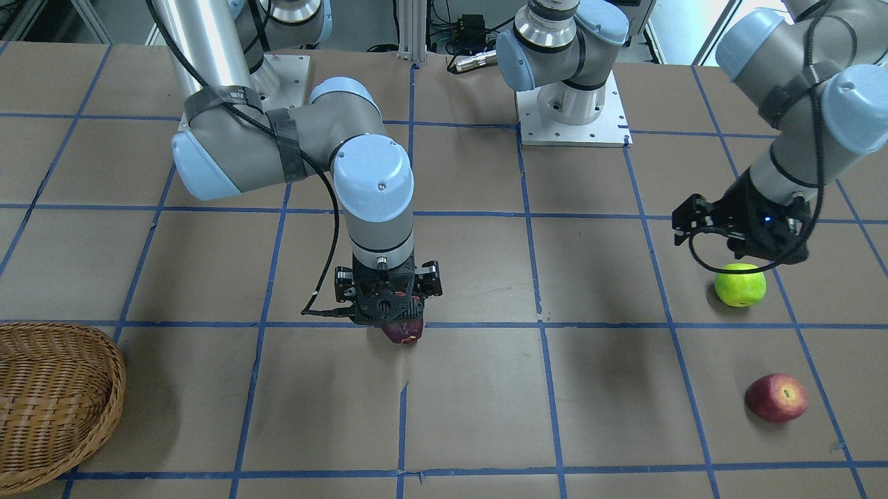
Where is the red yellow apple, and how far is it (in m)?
(778, 398), 0.758 m
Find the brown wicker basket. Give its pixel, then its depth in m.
(62, 384), 0.758 m
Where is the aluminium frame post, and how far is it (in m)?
(413, 14), 1.089 m
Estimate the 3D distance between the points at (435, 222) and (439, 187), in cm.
8.9
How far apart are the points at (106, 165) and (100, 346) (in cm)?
43.7
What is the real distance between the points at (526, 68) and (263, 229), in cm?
58.8
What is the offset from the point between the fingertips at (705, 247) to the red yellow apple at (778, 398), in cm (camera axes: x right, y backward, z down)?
12.3, -1.8, 23.7
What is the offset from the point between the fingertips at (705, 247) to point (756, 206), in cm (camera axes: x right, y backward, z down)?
-2.1, 15.3, -4.7
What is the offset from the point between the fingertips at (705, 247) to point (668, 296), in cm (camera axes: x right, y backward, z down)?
1.8, -16.4, 9.0
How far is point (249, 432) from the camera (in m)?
0.752
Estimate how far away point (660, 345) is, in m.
0.860
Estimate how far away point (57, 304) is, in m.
0.840
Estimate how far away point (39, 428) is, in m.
0.721
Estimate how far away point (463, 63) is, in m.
1.173
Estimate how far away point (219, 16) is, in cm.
51.6
